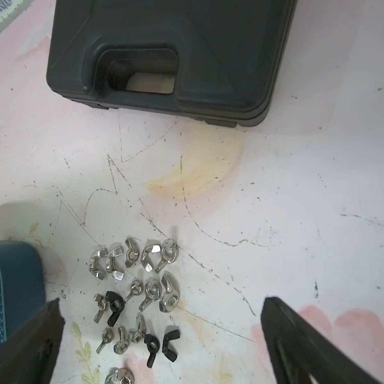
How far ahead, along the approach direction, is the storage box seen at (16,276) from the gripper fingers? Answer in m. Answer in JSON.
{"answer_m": 0.153}

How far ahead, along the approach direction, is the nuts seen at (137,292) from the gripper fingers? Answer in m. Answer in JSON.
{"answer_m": 0.119}

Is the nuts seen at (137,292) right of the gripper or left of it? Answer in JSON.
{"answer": "left"}

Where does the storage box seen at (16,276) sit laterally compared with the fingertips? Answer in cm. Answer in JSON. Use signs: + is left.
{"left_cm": 20.3}

